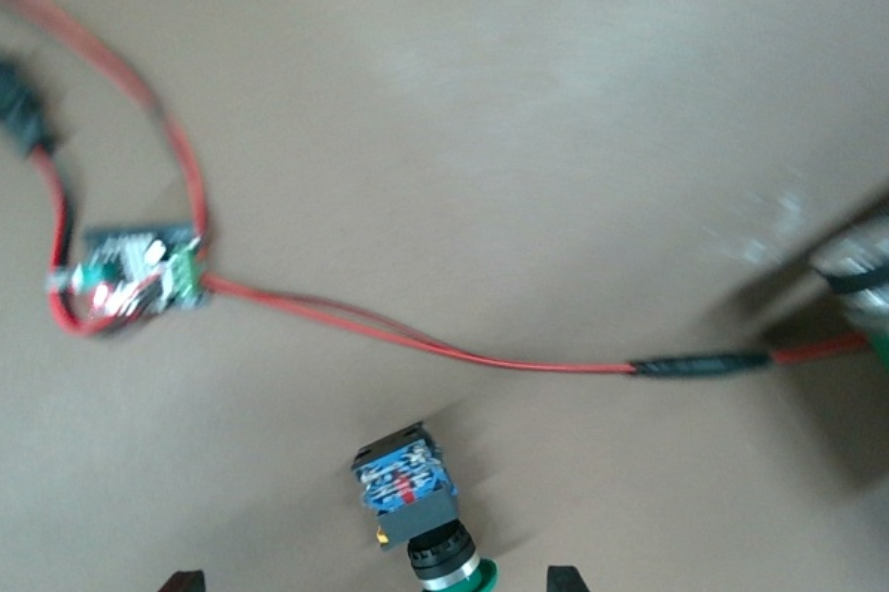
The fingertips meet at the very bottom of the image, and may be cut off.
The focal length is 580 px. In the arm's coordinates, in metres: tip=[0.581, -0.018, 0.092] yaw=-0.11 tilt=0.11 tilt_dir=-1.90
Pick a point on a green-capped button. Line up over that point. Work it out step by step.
Green-capped button: pixel (420, 513)
Spot straight below the gripper: (396, 476)
Offset right in the picture ~ 0.010 m
Offset up in the picture ~ -0.016 m
Picture right, in the arm's axes = (cos(yaw), sin(yaw)) = (cos(-0.11), sin(-0.11)) = (0.994, -0.110)
Picture up, in the arm's axes = (-sin(yaw), cos(yaw)) = (0.110, 0.994)
Move = offset right * picture right + offset up * picture up = 0.010 * (0.994, -0.110) + (-0.016) * (0.110, 0.994) = (0.008, -0.017) m
New position = tip + move = (0.581, -0.018) + (0.008, -0.017) = (0.589, -0.035) m
Distance to move = sqrt(0.008**2 + (-0.017)**2) = 0.019 m
Lined up already (within 0.02 m)? 0.019 < 0.02, so yes
